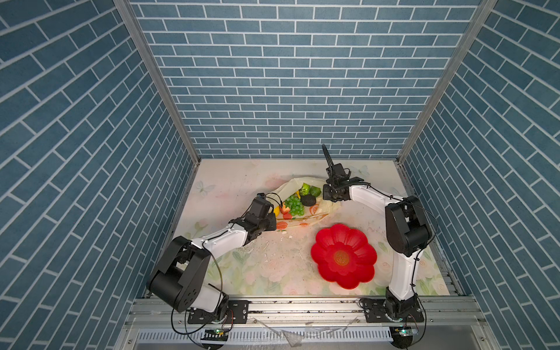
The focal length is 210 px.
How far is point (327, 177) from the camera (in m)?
0.828
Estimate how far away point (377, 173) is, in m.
1.196
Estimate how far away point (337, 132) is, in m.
1.121
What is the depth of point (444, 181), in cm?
92.8
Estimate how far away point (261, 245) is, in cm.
91.2
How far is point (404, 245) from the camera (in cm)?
52.8
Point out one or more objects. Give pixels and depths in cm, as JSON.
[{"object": "red flower-shaped plate", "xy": [343, 255], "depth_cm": 88.0}]
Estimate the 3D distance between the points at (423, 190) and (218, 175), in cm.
106.7
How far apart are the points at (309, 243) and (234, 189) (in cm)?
46.5
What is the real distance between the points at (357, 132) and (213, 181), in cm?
79.8
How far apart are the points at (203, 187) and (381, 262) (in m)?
0.898
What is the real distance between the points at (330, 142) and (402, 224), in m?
0.719
